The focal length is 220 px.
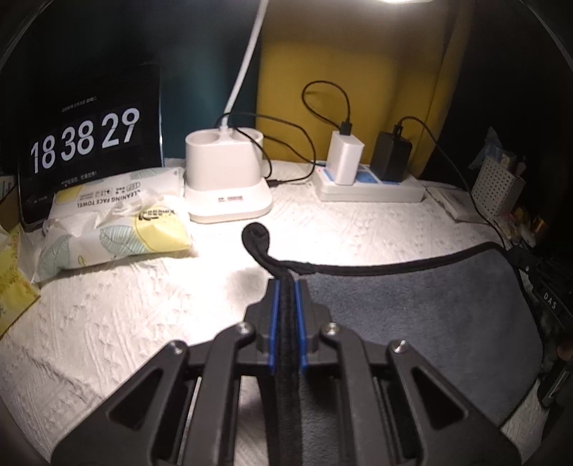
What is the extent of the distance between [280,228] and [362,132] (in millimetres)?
201

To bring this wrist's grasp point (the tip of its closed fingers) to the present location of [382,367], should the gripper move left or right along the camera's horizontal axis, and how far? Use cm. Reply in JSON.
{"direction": "right", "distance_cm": 3.4}

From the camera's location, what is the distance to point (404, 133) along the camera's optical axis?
0.296 m

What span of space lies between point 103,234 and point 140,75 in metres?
0.213

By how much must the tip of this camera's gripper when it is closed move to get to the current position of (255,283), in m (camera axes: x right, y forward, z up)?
(-0.023, 0.043, -0.007)

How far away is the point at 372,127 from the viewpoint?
0.288m

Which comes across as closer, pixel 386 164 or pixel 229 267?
pixel 229 267

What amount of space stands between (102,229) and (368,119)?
1.157 ft

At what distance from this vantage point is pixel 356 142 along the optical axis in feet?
0.792

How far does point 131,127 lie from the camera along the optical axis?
0.200m

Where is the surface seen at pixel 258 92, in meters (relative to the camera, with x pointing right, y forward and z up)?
(-0.037, 0.259, 0.191)

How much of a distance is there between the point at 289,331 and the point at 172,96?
296mm

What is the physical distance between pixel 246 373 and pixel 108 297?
152 mm

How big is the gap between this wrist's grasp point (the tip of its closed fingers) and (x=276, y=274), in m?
0.010

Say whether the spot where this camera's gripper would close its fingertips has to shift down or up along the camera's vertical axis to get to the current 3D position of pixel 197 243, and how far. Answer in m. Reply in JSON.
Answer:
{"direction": "up", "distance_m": 0.023}

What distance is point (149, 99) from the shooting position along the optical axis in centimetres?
20.1

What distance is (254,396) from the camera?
10.7cm

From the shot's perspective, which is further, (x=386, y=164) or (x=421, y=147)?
(x=421, y=147)

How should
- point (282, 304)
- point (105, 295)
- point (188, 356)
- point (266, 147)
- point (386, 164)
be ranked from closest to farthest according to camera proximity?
point (188, 356) < point (282, 304) < point (105, 295) < point (386, 164) < point (266, 147)

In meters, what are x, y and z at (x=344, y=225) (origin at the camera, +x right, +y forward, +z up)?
(0.068, 0.246, 0.006)

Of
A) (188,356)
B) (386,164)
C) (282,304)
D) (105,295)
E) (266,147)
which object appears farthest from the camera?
(266,147)

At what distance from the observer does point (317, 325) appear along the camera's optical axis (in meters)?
0.079

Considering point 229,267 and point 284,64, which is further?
point 284,64

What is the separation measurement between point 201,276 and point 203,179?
0.389ft

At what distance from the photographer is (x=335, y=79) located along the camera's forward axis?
24.0 centimetres

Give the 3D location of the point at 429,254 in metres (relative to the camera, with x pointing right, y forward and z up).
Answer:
(0.176, 0.226, -0.028)

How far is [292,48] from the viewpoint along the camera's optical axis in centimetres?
20.9
